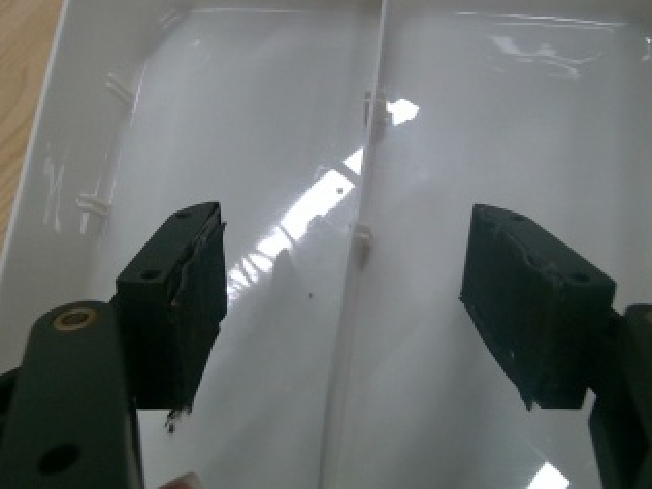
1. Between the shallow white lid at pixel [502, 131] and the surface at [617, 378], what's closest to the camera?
The surface at [617, 378].
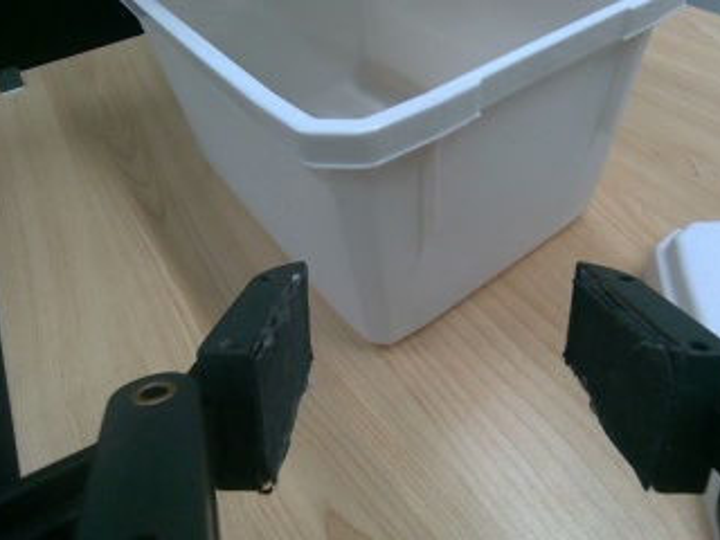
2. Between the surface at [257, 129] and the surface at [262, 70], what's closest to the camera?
The surface at [257, 129].
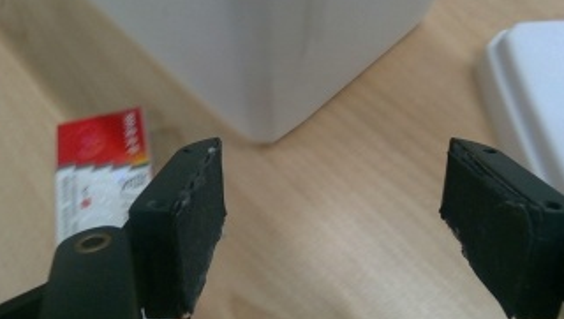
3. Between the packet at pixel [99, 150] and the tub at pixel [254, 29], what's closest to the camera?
The tub.
